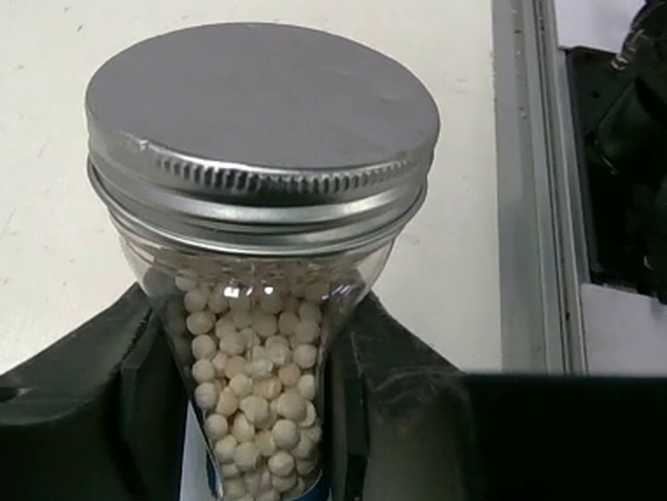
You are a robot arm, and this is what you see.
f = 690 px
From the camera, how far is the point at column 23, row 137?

0.407 meters.

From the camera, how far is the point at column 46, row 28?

0.451 meters.

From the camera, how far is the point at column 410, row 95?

0.115 meters.

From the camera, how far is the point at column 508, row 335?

0.404 meters.

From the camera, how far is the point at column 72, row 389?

0.077 meters.

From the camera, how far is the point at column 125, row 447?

0.079 meters.

